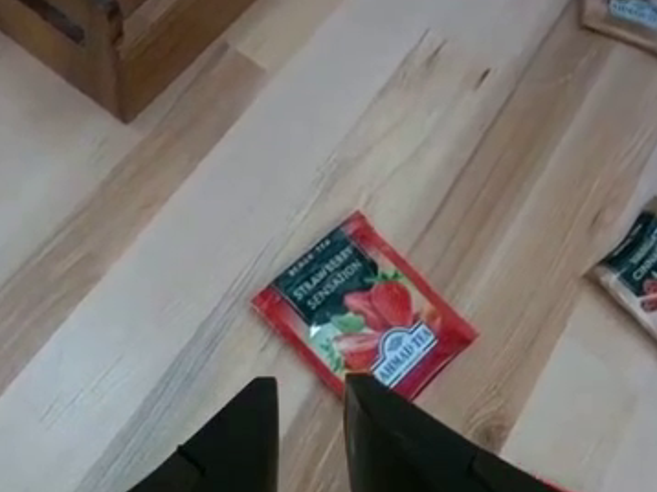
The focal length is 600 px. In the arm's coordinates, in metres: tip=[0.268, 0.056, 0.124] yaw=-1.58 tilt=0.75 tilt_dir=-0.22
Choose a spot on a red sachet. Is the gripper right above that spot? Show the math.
Red sachet: pixel (353, 307)
Where the gripper would land: (225, 474)
Gap right in the image ≈ 0.051 m
Gap up in the image ≈ 0.067 m
Image right, in the arm's axes = (cos(yaw), sin(yaw)) = (cos(-1.58), sin(-1.58)) = (-0.009, -1.000)
Image up, in the arm's axes = (-sin(yaw), cos(yaw)) = (1.000, -0.009)
Move = gap right × image right + gap up × image up = 0.051 × (-0.009, -1.000) + 0.067 × (1.000, -0.009) = (0.067, -0.052) m
New position = tip + move = (0.268, 0.056) + (0.067, -0.052) = (0.335, 0.004) m
Distance to move = √(0.067² + (-0.052)²) = 0.085 m
Lined up (within 0.02 m)? 0.085 ≥ 0.02, so no
